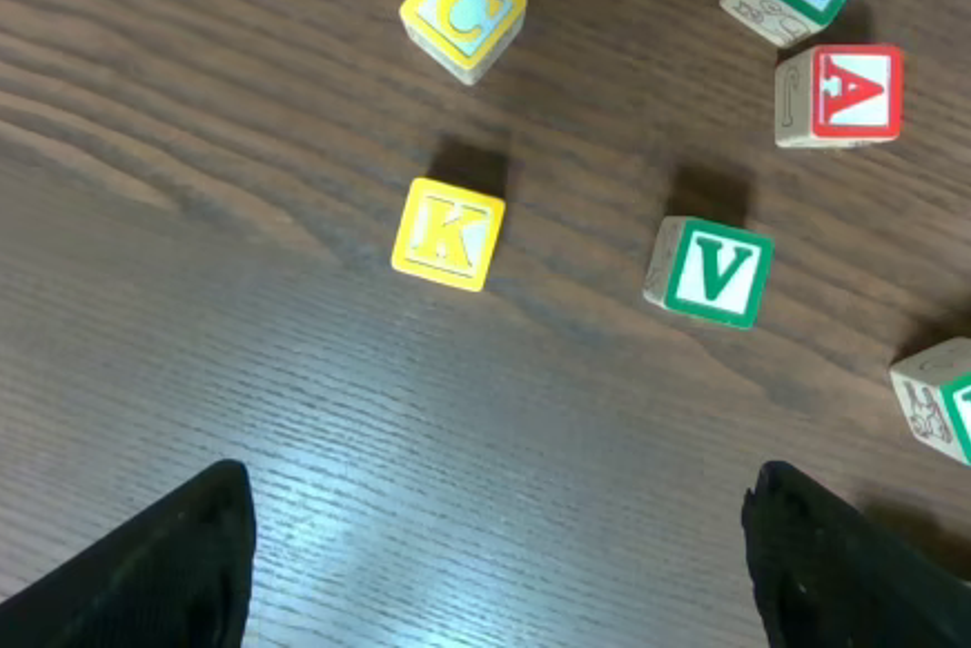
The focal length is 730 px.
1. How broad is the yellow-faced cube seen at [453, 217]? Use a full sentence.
Measured across, the yellow-faced cube seen at [453, 217] comes to 3.0 centimeters.
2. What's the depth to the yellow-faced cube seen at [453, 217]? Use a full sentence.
Along the camera's viewing axis, the yellow-faced cube seen at [453, 217] is 22.6 centimeters out.
